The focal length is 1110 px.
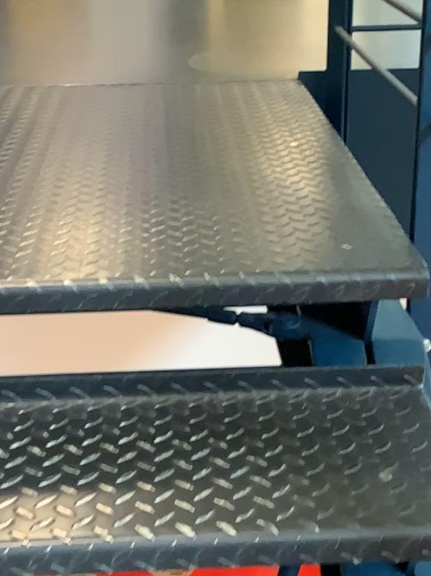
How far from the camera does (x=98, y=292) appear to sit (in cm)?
136

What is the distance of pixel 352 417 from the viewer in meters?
1.41

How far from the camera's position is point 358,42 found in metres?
3.03

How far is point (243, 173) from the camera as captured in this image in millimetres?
1873

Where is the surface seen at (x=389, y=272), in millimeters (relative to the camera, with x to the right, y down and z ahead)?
(227, -21, 1449)

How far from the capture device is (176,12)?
11.9 ft

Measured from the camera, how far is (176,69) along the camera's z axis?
275 centimetres

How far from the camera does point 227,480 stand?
4.21ft

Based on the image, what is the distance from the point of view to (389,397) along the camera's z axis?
1441mm

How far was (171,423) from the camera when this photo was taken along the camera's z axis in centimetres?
140

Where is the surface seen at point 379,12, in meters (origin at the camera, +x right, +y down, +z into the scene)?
(0.47, -0.79, 3.15)

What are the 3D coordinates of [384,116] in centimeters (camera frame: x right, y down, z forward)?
(41, -42, 270)
